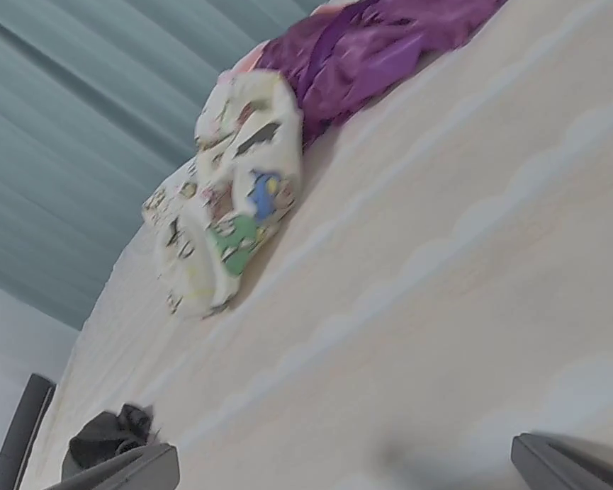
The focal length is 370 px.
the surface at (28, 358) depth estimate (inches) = 83.7
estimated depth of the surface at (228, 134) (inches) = 15.7
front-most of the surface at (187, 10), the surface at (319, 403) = surface at (319, 403)
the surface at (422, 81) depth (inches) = 9.7
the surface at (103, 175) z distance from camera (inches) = 69.1
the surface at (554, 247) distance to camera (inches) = 4.1
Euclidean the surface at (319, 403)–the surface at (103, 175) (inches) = 77.2
